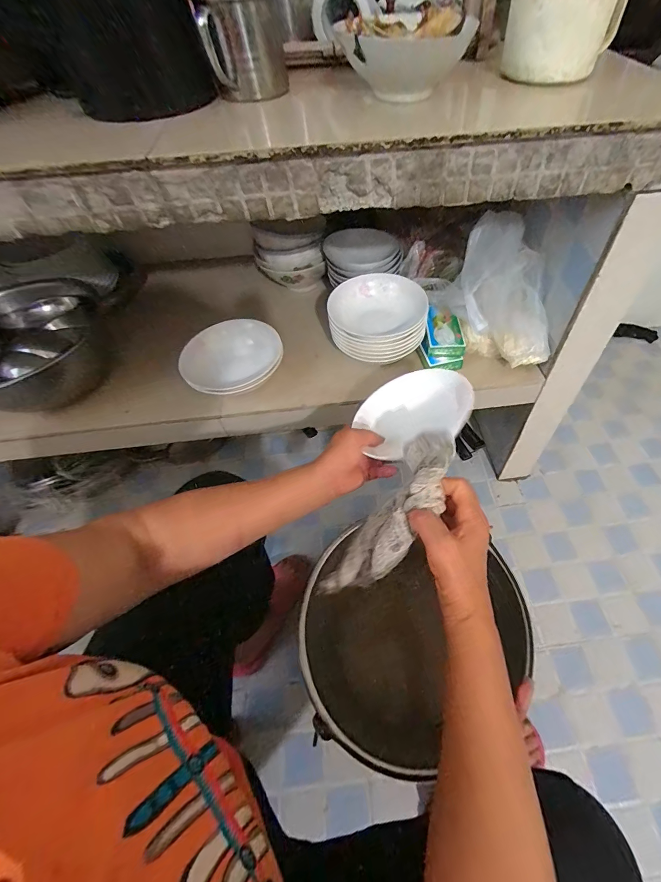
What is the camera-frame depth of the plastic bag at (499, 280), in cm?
62.9
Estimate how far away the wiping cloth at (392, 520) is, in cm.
38.2
